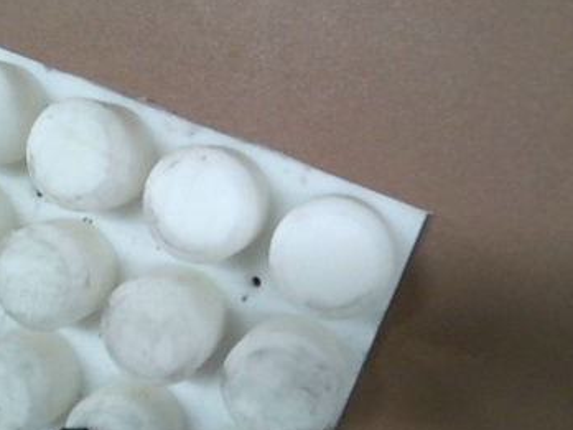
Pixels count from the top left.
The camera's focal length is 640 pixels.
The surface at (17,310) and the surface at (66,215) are 27 mm apart.
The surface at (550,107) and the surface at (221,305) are 88 mm apart.
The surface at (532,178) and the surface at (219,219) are 73 mm apart.
